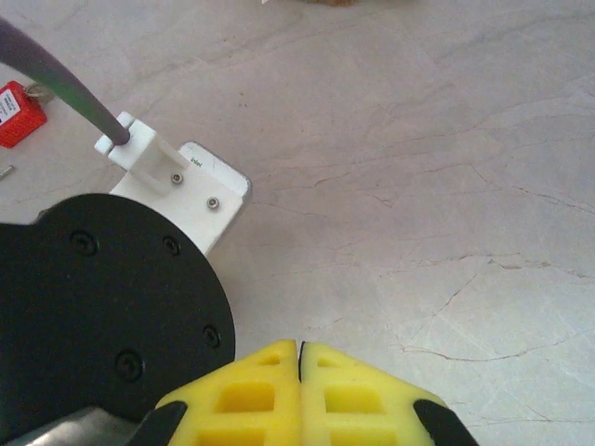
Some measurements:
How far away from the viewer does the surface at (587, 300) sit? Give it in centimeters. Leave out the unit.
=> 23.3
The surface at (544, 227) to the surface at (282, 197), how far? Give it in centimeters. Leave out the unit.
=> 18.3
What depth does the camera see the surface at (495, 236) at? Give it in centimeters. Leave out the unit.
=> 24.9
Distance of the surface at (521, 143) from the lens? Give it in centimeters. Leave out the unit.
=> 25.9
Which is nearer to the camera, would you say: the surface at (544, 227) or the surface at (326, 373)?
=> surface at (326, 373)
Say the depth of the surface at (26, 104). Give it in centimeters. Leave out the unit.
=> 31.4
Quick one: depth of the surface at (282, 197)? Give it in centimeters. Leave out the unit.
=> 27.9
